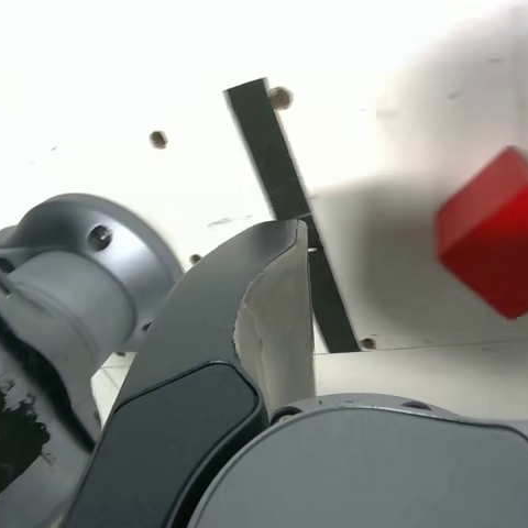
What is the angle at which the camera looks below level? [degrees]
52
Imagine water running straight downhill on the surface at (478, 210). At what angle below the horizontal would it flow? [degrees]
89
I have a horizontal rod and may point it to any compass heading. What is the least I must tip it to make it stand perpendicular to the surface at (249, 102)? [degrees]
90
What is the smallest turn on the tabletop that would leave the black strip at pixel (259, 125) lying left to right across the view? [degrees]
68
